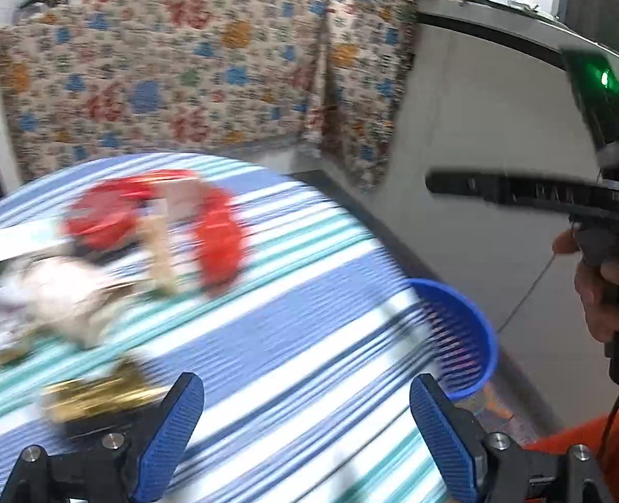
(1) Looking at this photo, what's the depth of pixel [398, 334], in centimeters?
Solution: 22.6
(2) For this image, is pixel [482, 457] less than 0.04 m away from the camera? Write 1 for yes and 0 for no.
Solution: 0
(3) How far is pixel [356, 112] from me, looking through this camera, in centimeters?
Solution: 85.2
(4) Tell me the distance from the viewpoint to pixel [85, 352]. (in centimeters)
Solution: 18.0
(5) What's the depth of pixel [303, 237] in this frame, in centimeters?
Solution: 30.7
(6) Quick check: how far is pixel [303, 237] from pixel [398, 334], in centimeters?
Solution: 13.2
